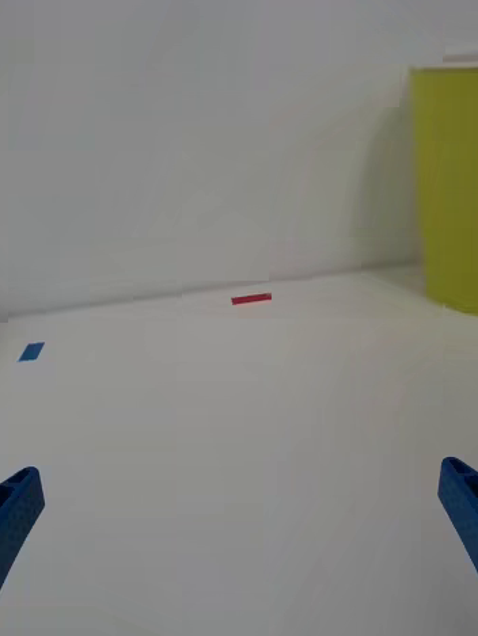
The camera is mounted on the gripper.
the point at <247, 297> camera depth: 25 inches
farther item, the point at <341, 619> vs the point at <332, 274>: the point at <332, 274>
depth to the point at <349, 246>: 25 inches
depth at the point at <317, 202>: 24 inches
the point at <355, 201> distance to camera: 24 inches
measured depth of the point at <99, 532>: 13 inches
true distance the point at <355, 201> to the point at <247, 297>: 7 inches
